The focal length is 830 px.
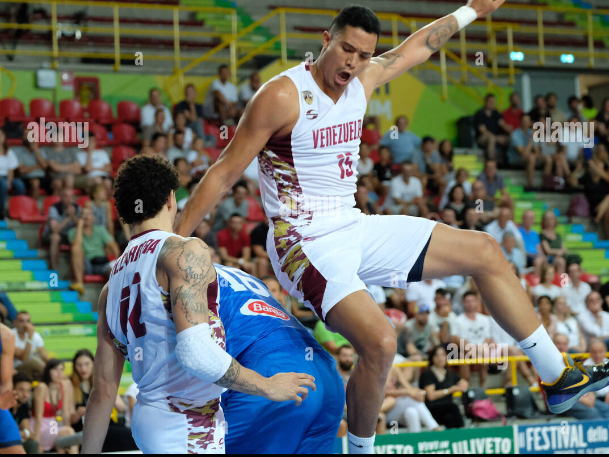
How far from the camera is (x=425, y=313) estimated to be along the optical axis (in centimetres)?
846

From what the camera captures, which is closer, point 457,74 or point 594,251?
point 594,251

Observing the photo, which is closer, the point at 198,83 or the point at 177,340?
the point at 177,340

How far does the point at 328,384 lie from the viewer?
10.1 feet

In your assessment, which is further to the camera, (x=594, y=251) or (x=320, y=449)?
(x=594, y=251)

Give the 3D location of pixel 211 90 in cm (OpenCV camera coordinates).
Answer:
(-124, -183, 1110)

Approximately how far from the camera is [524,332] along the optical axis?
3.59m

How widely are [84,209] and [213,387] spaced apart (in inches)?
242

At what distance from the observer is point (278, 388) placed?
2.79 m

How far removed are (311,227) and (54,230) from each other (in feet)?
19.7

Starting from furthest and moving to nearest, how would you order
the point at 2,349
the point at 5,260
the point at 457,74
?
1. the point at 457,74
2. the point at 5,260
3. the point at 2,349

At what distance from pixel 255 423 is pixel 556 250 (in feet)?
27.1

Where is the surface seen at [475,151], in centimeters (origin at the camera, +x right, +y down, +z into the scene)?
(266, -120, 1296)

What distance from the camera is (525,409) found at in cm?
825

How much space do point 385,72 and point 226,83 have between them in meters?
7.64

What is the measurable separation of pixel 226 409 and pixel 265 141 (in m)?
1.11

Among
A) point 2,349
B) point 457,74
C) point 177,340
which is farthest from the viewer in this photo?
point 457,74

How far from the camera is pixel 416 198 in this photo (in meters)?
10.2

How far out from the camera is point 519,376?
9.19 metres

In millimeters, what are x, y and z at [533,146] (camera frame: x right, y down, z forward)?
(3451, -1241, 12556)

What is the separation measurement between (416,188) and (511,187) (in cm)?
269

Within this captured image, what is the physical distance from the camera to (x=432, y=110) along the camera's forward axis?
13.5m

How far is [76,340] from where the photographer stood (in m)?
8.34
